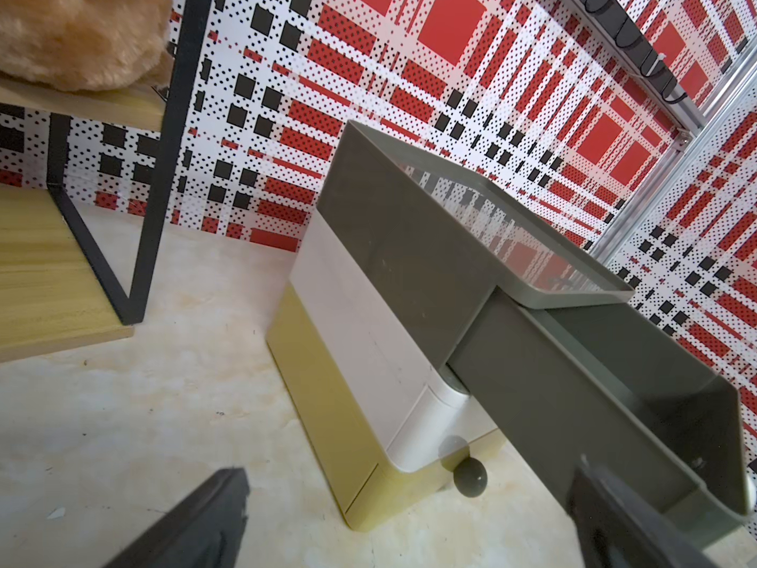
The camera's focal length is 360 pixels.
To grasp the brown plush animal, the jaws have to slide left.
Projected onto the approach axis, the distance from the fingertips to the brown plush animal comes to eleven centimetres.
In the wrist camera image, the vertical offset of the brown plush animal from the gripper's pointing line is eleven centimetres up.
